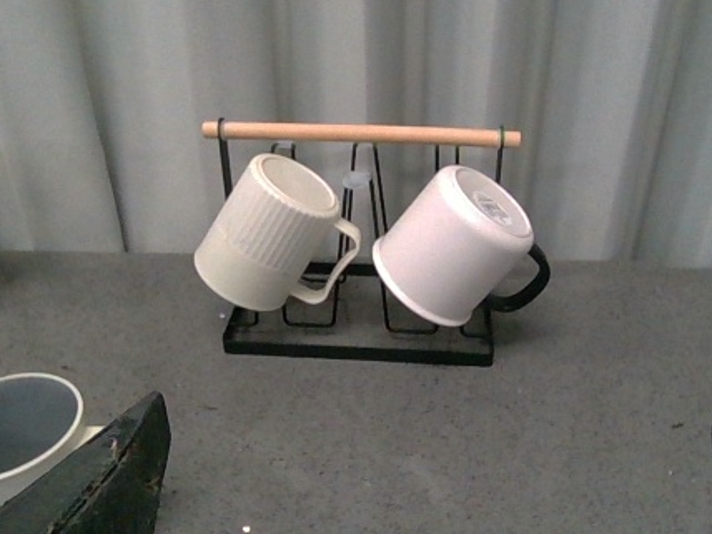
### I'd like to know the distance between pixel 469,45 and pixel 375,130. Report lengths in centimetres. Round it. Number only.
15

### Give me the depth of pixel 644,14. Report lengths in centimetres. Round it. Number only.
56

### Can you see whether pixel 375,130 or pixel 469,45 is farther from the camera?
pixel 469,45

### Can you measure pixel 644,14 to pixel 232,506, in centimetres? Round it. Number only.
51

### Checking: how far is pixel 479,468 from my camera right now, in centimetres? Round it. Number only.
45

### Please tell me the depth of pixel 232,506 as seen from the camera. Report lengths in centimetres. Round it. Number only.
42

